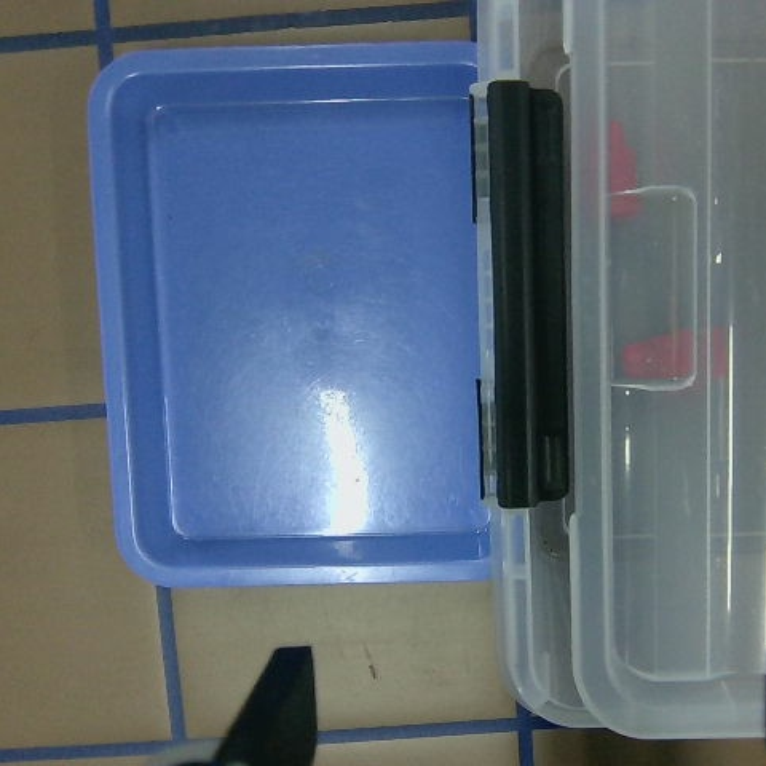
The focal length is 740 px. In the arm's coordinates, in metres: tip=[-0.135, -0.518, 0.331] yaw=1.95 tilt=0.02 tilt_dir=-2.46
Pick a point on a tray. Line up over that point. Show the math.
Tray: at (308, 319)
Where the gripper would land: (519, 490)
Error right in the picture: about -0.131 m
Error up in the picture: about 0.075 m
Picture right, in the arm's axes = (cos(yaw), sin(yaw)) = (cos(1.95), sin(1.95)) = (-0.370, 0.929)
Picture up, in the arm's axes = (-sin(yaw), cos(yaw)) = (-0.929, -0.370)
Move = error right * picture right + error up * picture up = -0.131 * (-0.370, 0.929) + 0.075 * (-0.929, -0.370) = (-0.021, -0.149) m
Target = tip + move = (-0.135, -0.518) + (-0.021, -0.149) = (-0.156, -0.667) m
Length of the move = sqrt((-0.021)^2 + (-0.149)^2) = 0.150 m
Already lined up (within 0.02 m)? 0.150 >= 0.02, so no
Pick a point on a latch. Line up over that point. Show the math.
Latch: at (529, 294)
Where the gripper would land: (519, 490)
Error right in the picture: about 0.005 m
Error up in the picture: about 0.083 m
Picture right, in the arm's axes = (cos(yaw), sin(yaw)) = (cos(1.95), sin(1.95)) = (-0.370, 0.929)
Picture up, in the arm's axes = (-sin(yaw), cos(yaw)) = (-0.929, -0.370)
Move = error right * picture right + error up * picture up = 0.005 * (-0.370, 0.929) + 0.083 * (-0.929, -0.370) = (-0.079, -0.026) m
Target = tip + move = (-0.135, -0.518) + (-0.079, -0.026) = (-0.214, -0.544) m
Length of the move = sqrt((-0.079)^2 + (-0.026)^2) = 0.083 m
Already lined up (within 0.02 m)? 0.083 >= 0.02, so no
